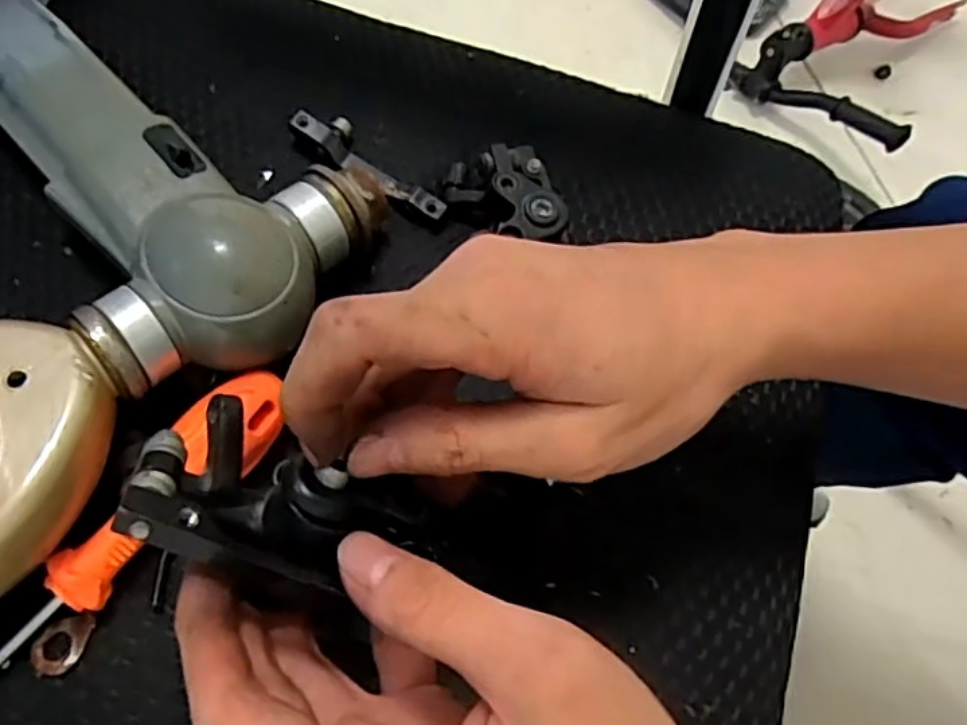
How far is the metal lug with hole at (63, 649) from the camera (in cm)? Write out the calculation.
Edge pixels: (93, 614), (36, 675)
True size ≈ 3.0 cm
Apparent size = √((93 - 36)² + (675 - 614)²) = 83 px
Focal length ≈ 750 px
Depth = focal length × true size / apparent size = 750 × 3.0 / 83 = 27.1 cm
